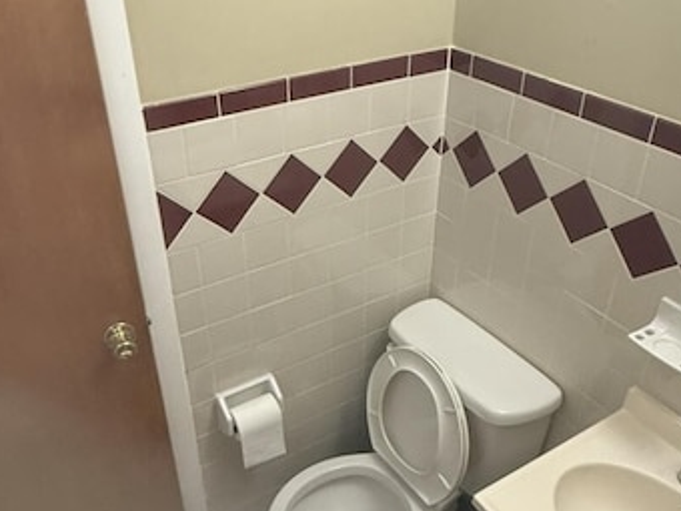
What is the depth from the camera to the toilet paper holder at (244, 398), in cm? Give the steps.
Edge pixels: (218, 416), (282, 393)
Actual size across the line of sight ≈ 16.3 cm
Size in pixels = √((282 − 218)² + (416 − 393)²) = 68 px
Focal length ≈ 650 px
Distance = focal length × actual size ÷ size in pixels = 650 × 16.3 ÷ 68 = 155.8 cm
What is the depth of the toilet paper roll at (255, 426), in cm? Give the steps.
Edge pixels: (250, 399), (268, 463)
Actual size across the line of sight ≈ 15.6 cm
Size in pixels = √((268 − 250)² + (463 − 399)²) = 66 px
Distance = focal length × actual size ÷ size in pixels = 650 × 15.6 ÷ 66 = 153.6 cm
